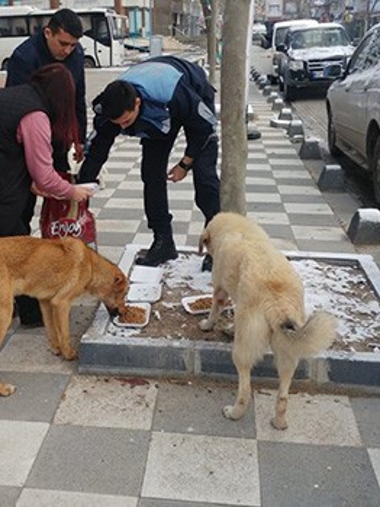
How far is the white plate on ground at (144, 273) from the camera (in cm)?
423.8
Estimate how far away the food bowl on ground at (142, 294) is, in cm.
399.6
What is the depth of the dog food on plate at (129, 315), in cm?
366.8
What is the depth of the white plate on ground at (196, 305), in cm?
384.7
